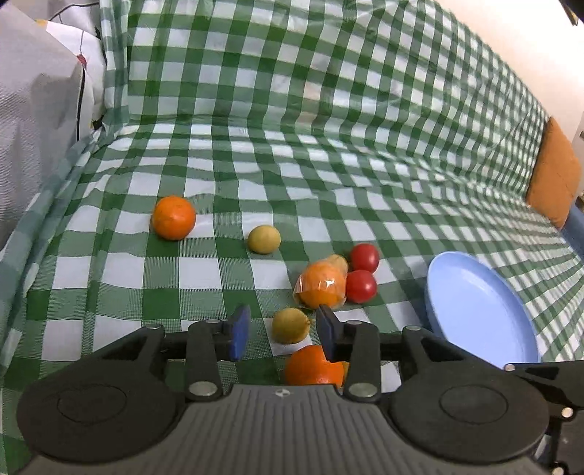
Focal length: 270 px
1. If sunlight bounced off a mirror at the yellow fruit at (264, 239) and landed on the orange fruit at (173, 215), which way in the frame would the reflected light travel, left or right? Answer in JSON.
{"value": "left"}
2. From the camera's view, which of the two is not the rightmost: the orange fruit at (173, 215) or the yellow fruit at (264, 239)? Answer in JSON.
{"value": "the orange fruit"}
